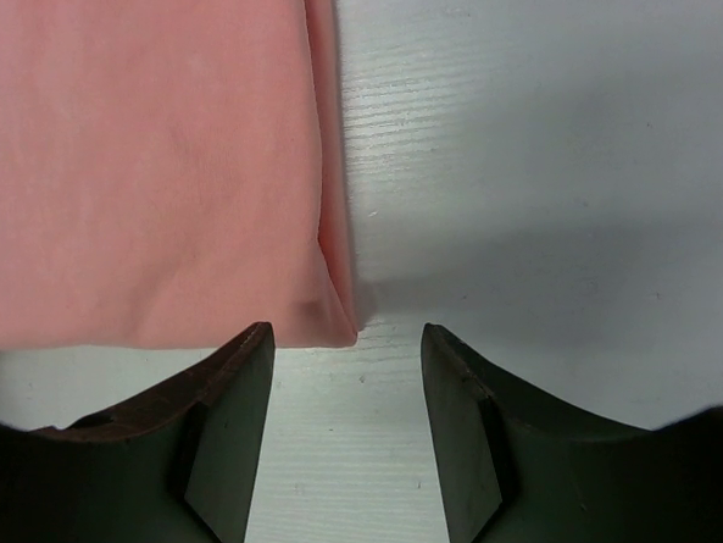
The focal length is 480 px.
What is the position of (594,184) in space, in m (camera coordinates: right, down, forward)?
(0.076, -0.028, 0.157)

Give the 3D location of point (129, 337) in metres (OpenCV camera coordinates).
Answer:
(-0.091, 0.026, 0.185)

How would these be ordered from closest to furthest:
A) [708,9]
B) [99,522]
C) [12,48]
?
[99,522] → [708,9] → [12,48]

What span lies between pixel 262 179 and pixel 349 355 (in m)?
0.076

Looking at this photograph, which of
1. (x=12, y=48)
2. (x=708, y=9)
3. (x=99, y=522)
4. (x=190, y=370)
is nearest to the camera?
(x=99, y=522)

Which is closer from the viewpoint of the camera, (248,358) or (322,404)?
(248,358)

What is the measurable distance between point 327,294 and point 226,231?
0.139 feet

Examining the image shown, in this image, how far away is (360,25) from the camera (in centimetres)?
15.8

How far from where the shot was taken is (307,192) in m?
0.163

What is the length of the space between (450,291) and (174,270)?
10.1 centimetres

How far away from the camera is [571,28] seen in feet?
0.481

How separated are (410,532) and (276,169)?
162 mm

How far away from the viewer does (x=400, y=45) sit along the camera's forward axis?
6.19 inches

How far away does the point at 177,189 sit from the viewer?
170 millimetres

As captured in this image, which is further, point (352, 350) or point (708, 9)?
point (352, 350)

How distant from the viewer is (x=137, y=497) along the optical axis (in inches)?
2.26

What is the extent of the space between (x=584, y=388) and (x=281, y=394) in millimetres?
118

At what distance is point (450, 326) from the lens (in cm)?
18.0

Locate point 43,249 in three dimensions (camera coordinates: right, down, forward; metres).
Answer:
(-0.127, -0.009, 0.185)

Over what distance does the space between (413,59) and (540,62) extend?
0.040 metres

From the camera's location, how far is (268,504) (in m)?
0.219

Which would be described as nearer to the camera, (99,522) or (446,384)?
(99,522)

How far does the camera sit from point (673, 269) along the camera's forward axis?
0.159 meters
